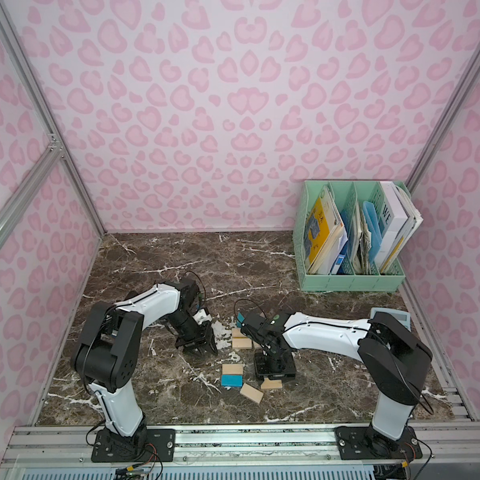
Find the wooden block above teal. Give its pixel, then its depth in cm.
(227, 369), 86.8 cm
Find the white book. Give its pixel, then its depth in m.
(399, 219), 0.901 m
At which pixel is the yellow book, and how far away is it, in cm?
(324, 223), 97.1 cm
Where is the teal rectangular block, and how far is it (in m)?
(227, 380), 0.855 m
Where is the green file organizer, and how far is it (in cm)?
(353, 235), 94.0 cm
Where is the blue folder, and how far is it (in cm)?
(373, 224), 90.4 cm
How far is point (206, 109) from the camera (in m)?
0.915
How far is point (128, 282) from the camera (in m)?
1.083
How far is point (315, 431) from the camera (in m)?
0.779
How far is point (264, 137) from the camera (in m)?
0.982
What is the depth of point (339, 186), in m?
1.012
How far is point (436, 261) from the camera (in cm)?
100.7
